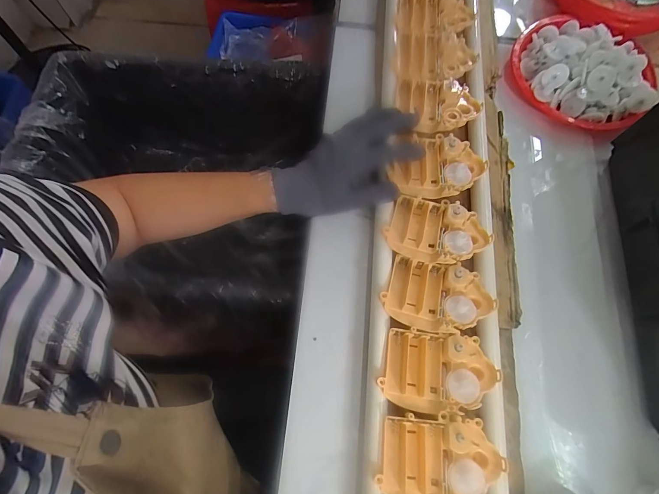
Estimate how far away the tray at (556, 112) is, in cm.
42.2
